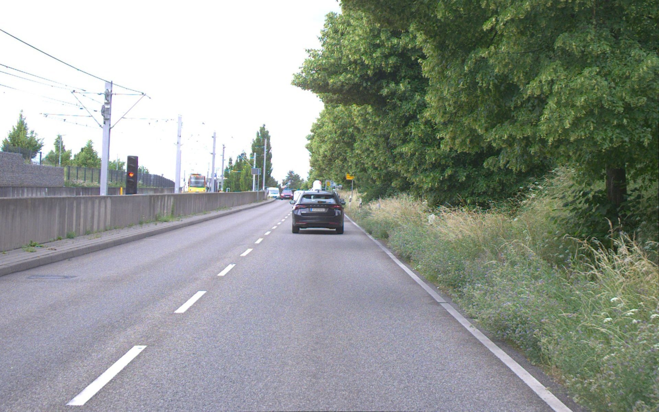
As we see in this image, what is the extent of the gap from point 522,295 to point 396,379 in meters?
2.74

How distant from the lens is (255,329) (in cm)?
1274

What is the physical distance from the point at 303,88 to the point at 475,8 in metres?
13.4

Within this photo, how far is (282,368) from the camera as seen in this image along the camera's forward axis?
9.89 m

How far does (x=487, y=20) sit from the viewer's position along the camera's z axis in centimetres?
1734

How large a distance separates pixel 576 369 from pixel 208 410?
103 inches

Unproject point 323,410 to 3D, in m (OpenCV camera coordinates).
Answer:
(-0.03, 1.44, 8.18)

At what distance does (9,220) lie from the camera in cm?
2237

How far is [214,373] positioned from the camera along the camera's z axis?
9702 millimetres

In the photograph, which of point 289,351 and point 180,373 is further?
point 289,351

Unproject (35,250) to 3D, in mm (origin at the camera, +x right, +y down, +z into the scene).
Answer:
(-5784, 953, 23292)

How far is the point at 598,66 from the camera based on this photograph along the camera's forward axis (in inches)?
558

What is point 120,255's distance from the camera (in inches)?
1026

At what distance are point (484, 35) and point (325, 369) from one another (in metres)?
7.95

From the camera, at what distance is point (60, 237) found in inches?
1054

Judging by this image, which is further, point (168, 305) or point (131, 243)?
point (131, 243)

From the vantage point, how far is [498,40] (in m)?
17.4

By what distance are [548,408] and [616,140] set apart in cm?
616

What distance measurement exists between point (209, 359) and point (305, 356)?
95cm

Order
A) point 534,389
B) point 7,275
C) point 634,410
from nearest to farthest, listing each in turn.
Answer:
point 634,410, point 534,389, point 7,275

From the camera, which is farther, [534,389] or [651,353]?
[534,389]

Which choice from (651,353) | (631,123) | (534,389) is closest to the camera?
(651,353)

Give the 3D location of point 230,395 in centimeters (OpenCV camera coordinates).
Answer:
(-72, 143, 875)
